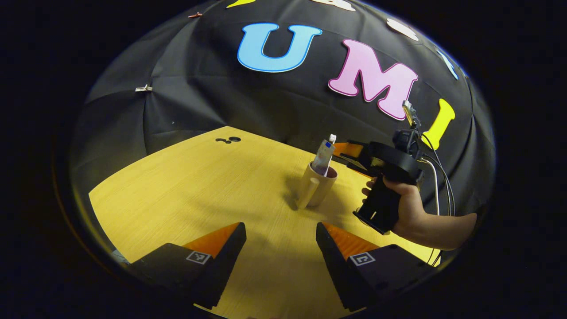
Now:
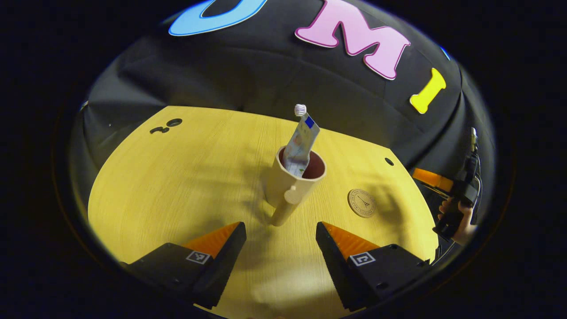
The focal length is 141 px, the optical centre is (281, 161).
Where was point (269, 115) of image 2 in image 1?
[305, 149]
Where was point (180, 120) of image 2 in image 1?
[239, 139]
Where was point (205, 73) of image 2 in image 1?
[263, 109]
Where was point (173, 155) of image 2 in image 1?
[232, 159]
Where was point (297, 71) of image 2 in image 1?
[328, 116]
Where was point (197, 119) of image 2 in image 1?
[252, 141]
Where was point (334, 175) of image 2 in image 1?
[348, 196]
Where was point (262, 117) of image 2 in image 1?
[299, 150]
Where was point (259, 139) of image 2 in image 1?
[296, 163]
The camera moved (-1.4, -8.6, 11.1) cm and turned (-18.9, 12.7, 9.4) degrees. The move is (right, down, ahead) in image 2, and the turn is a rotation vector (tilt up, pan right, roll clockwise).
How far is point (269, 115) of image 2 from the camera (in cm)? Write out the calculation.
Match in image 1: (305, 149)
Lens distortion: too large to triangulate
Depth ~ 45.2 cm
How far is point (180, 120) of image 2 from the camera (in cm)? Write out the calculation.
Match in image 1: (239, 139)
Lens distortion: too large to triangulate
Depth ~ 31.8 cm
